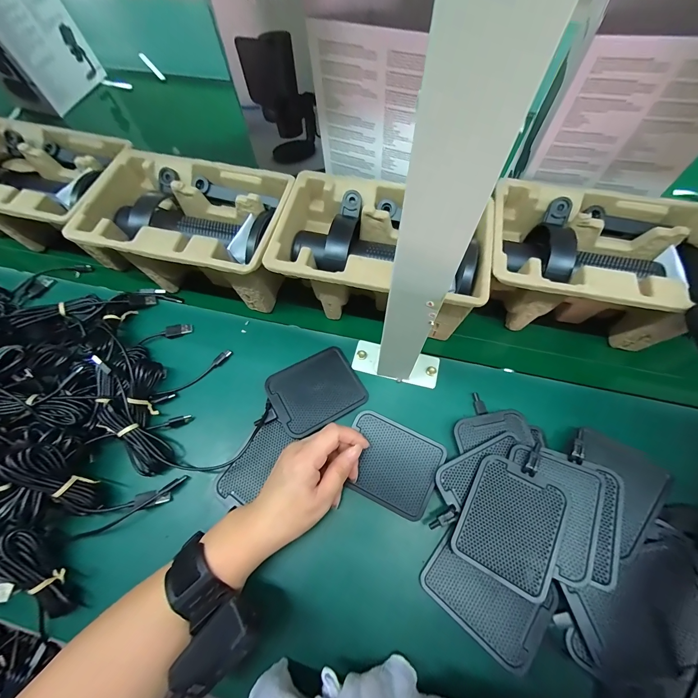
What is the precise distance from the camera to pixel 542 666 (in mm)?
264

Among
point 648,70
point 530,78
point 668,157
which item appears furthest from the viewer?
point 668,157

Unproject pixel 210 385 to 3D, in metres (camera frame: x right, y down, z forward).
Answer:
(-0.170, 0.045, 0.389)

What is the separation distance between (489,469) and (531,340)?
0.208 metres

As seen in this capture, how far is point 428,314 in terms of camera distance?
0.236 metres

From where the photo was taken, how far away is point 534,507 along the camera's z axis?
0.956 ft

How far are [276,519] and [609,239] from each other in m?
0.455

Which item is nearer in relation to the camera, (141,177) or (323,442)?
(323,442)

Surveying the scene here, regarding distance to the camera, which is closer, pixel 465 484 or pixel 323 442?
pixel 323 442

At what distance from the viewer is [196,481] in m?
0.332

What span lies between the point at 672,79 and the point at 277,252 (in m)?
0.375

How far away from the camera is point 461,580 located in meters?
0.289

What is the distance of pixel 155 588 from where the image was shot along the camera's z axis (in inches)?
10.18

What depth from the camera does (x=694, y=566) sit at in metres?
0.263

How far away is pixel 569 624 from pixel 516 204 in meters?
0.416

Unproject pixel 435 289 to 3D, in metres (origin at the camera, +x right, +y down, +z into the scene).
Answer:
(0.056, -0.039, 0.206)

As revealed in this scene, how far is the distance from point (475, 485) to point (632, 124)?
0.377 m

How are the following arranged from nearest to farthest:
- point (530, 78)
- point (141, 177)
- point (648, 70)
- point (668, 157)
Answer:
point (530, 78) < point (648, 70) < point (668, 157) < point (141, 177)

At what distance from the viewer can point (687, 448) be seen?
1.032 feet

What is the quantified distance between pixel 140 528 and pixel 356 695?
24.4 centimetres

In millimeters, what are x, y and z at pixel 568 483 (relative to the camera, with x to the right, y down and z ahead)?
(204, 124, 293)

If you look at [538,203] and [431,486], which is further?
[538,203]

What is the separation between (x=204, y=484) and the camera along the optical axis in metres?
0.328
